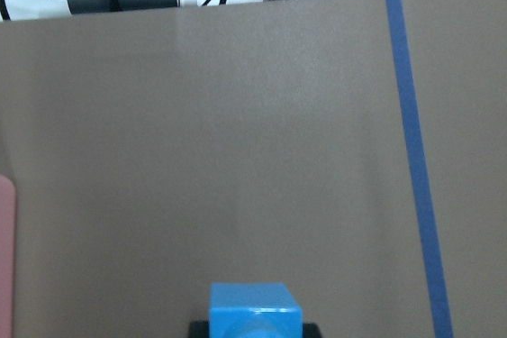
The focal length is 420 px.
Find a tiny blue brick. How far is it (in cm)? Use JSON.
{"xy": [246, 310], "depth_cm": 14.7}
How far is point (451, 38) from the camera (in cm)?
26.3
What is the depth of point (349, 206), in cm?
24.1
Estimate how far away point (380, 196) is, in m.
0.242
